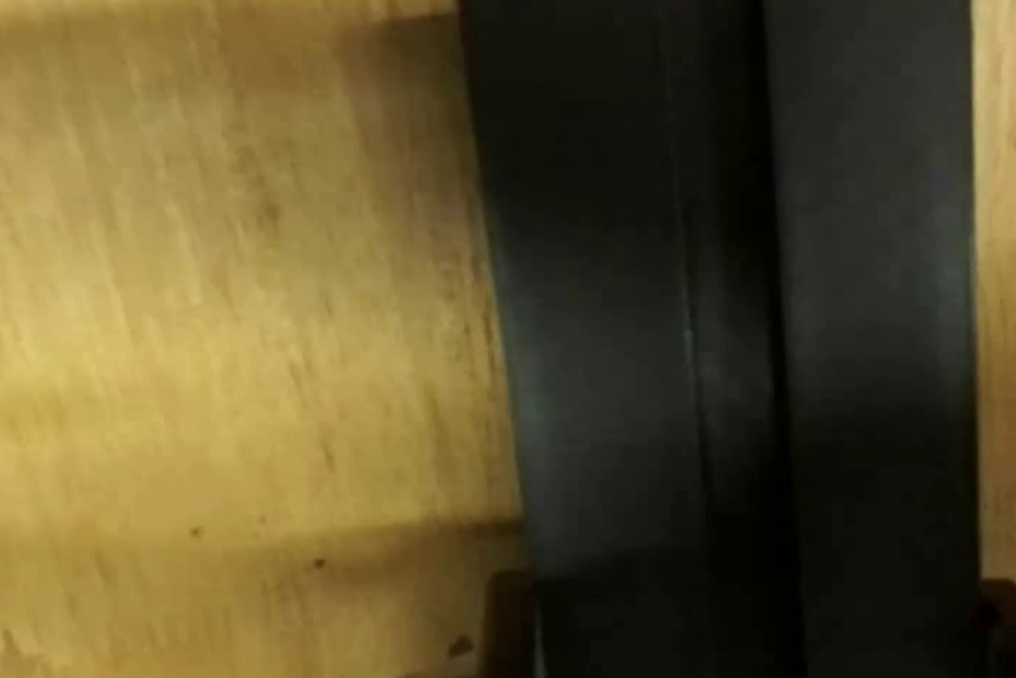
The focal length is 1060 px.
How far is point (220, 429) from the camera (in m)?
0.167
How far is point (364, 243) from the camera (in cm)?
15.9
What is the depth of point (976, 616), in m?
0.153
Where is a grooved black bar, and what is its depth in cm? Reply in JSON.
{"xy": [865, 20], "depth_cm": 12.9}
